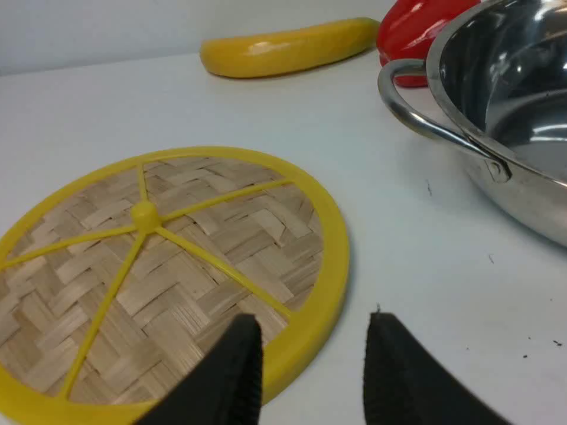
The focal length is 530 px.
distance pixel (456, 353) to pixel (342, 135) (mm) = 200
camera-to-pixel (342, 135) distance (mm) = 406
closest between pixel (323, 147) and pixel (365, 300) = pixel (365, 300)
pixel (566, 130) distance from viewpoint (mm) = 371
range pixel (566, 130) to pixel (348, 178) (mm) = 158
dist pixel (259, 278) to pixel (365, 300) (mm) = 60
